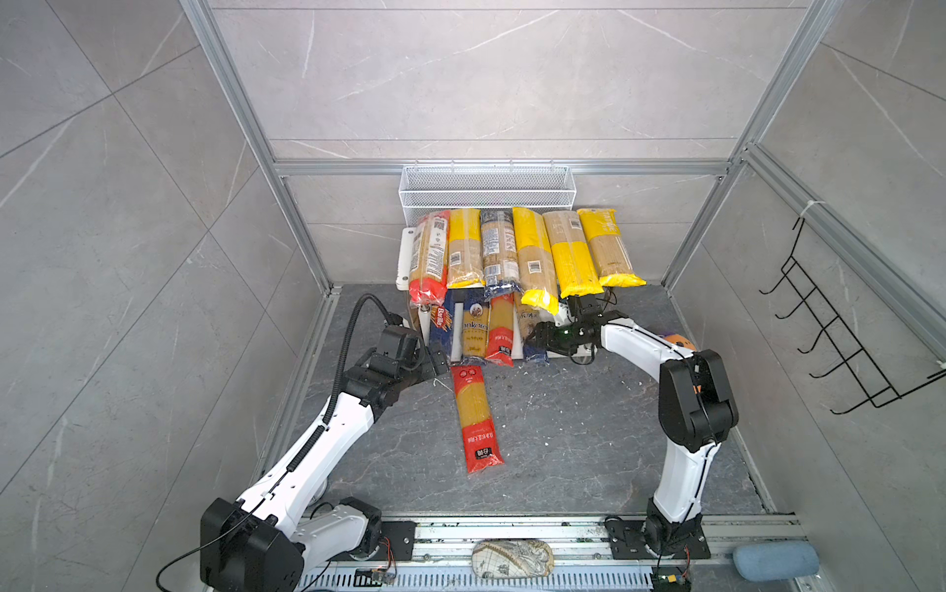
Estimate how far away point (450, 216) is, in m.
0.861
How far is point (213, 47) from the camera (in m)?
0.728
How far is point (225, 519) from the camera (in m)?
0.390
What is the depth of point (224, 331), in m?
0.770
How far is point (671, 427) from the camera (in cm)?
54.8
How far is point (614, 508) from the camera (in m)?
0.796
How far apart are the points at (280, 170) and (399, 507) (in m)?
0.879
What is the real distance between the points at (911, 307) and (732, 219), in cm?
49.5
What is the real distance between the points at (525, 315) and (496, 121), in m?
0.501
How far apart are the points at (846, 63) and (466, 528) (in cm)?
118.5
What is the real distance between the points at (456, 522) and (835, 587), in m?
0.756
